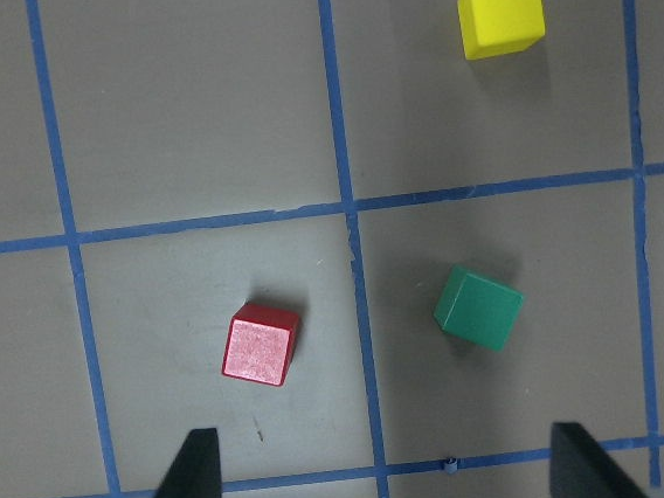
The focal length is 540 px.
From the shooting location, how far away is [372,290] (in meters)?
0.452

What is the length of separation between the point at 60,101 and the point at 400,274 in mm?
308

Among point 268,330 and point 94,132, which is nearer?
point 268,330

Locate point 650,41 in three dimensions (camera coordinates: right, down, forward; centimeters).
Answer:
(24.9, -16.2, 41.8)

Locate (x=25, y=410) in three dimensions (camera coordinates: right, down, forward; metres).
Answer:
(-0.266, 0.140, 0.473)

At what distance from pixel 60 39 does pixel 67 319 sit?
228 millimetres

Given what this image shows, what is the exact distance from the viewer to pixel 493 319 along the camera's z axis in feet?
1.322

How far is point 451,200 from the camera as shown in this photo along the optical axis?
1.439 ft

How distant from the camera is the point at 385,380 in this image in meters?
0.462

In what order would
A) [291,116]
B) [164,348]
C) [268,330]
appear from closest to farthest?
[268,330], [291,116], [164,348]

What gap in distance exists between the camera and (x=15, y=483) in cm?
48.4

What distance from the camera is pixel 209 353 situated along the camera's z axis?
463 mm

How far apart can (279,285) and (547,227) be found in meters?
0.225

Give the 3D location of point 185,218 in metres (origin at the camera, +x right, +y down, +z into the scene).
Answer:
(-0.120, -0.025, 0.447)

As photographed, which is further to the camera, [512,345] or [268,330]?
[512,345]

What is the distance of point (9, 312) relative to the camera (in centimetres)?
46.1

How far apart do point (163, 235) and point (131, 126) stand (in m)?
0.091

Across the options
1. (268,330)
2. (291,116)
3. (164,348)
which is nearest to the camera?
(268,330)

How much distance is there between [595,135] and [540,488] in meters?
0.304

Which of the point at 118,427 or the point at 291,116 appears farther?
the point at 118,427

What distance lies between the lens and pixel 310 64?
1.399 feet

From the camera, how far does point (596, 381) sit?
45.8cm

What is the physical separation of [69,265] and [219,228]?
0.130 meters
